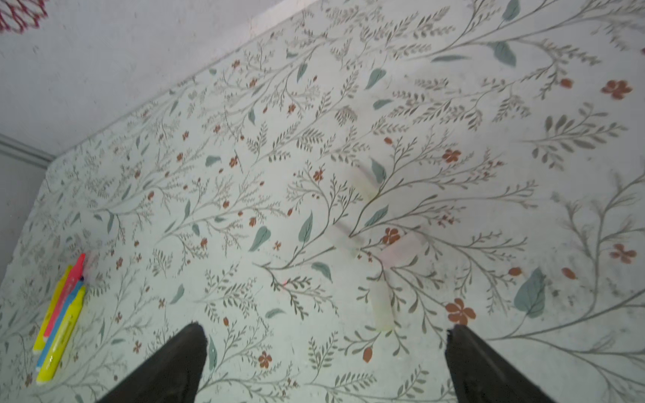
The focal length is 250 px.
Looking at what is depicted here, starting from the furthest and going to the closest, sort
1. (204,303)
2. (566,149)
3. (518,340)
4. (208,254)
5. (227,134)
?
1. (227,134)
2. (208,254)
3. (204,303)
4. (566,149)
5. (518,340)

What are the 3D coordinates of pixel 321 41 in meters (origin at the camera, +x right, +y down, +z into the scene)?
(-0.001, -0.220, 0.365)

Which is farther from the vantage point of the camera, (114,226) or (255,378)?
(114,226)

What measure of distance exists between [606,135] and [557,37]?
102 mm

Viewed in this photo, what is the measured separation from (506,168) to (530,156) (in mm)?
20

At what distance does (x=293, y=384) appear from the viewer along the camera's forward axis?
228 mm

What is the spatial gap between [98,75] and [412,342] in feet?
2.330

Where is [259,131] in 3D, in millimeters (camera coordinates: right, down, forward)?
(-89, -93, 358)

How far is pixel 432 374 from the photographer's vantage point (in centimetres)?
18.7

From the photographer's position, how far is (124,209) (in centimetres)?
43.9

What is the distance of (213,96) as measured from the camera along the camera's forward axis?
440 mm

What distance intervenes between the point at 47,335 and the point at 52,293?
0.292 feet

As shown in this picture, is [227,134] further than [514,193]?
Yes

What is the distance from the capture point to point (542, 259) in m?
0.181

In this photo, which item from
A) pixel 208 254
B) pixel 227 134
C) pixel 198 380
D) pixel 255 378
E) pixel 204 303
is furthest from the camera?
pixel 227 134

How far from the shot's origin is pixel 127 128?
53.9 centimetres

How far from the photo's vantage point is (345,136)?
0.292 m

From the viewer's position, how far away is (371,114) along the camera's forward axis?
285 millimetres

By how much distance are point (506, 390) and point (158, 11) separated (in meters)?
0.612

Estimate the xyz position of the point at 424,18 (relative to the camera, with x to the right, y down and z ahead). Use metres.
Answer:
(0.124, -0.209, 0.299)

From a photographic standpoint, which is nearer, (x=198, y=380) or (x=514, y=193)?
(x=198, y=380)

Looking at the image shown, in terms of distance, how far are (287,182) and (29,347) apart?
1.671ft

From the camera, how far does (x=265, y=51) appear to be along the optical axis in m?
0.419
